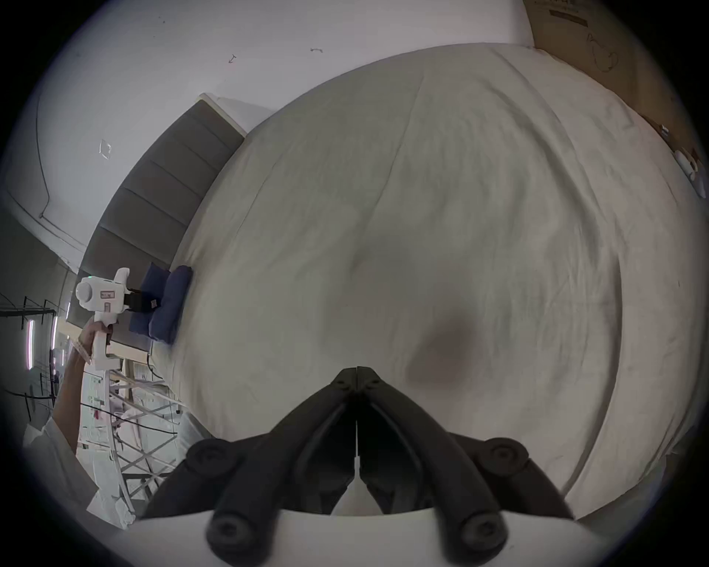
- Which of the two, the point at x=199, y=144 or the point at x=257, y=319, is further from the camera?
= point at x=199, y=144
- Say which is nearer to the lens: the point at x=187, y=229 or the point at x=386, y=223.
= point at x=386, y=223
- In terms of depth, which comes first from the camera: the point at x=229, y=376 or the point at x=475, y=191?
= point at x=475, y=191
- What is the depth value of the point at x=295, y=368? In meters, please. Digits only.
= 0.171
